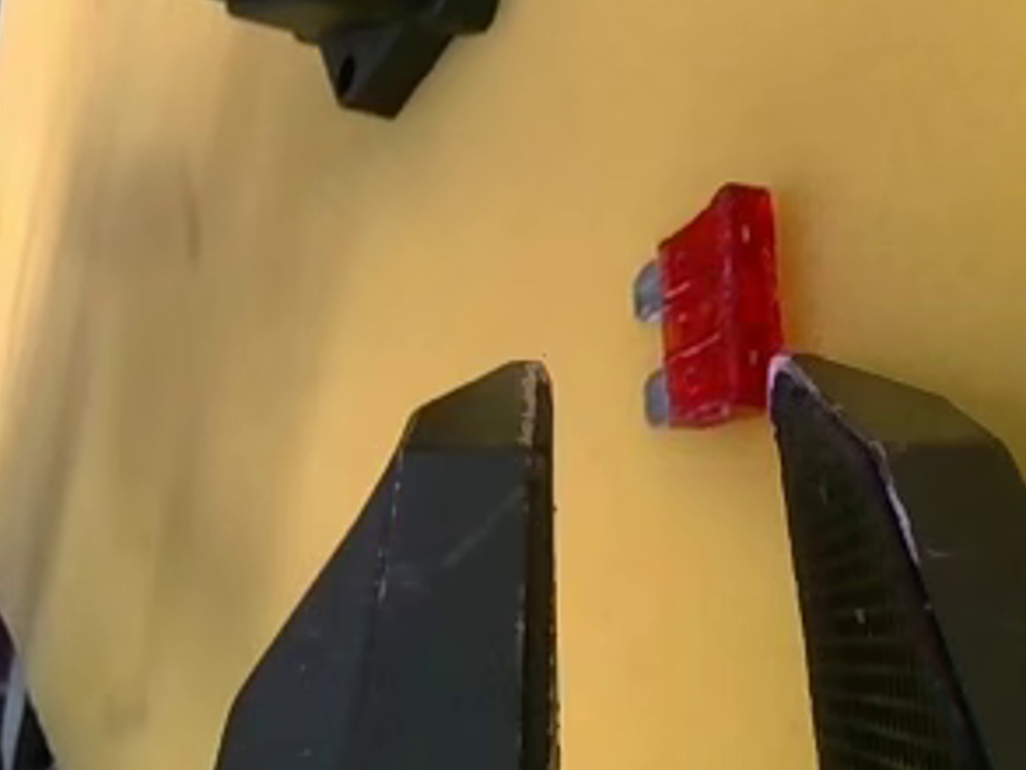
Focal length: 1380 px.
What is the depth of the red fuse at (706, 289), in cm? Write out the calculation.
Real size ≈ 1.8 cm
Opposite edges: (702, 213), (714, 426)
Apparent size = √((714 − 702)² + (426 − 213)²) = 213 px
Depth = focal length × real size ÷ apparent size = 1380 × 1.8 ÷ 213 = 11.7 cm
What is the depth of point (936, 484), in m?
0.079
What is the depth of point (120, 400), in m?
0.293
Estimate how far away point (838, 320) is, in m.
0.104
